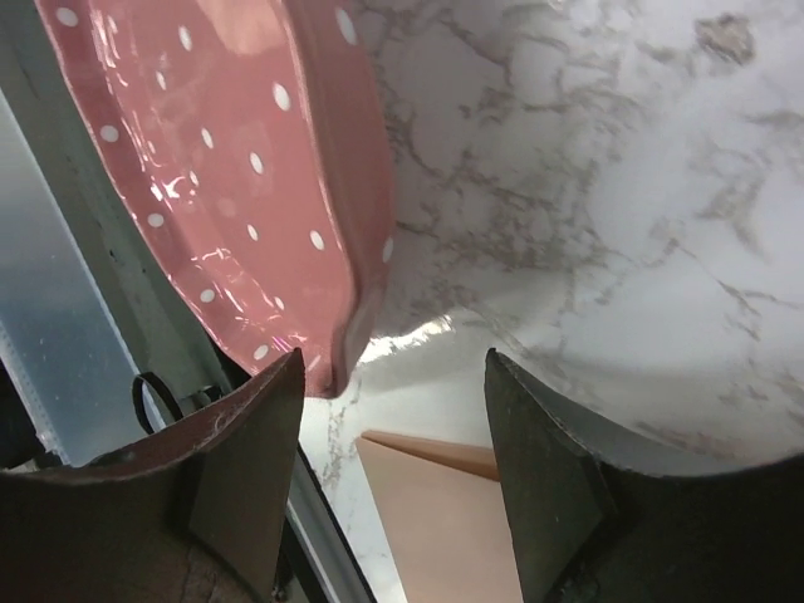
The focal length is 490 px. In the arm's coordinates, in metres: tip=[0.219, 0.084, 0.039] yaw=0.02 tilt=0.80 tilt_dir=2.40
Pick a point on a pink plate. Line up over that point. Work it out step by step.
Pink plate: pixel (230, 112)
Going straight down, the gripper lands at: (449, 335)
Offset right in the picture ~ -0.084 m
Offset up in the picture ~ 0.076 m
Picture right, in the arm's axes = (cos(yaw), sin(yaw)) = (cos(0.02), sin(0.02)) = (1.000, 0.020)
Picture up, in the arm's axes = (-sin(yaw), cos(yaw)) = (-0.020, 1.000)
Move = offset right * picture right + offset up * picture up = -0.084 * (1.000, 0.020) + 0.076 * (-0.020, 1.000) = (-0.086, 0.074) m
Goal = tip + move = (0.219, 0.084) + (-0.086, 0.074) = (0.133, 0.158) m
Length of the move = sqrt((-0.086)**2 + 0.074**2) = 0.113 m
Already lined up (within 0.02 m)? 0.113 >= 0.02, so no
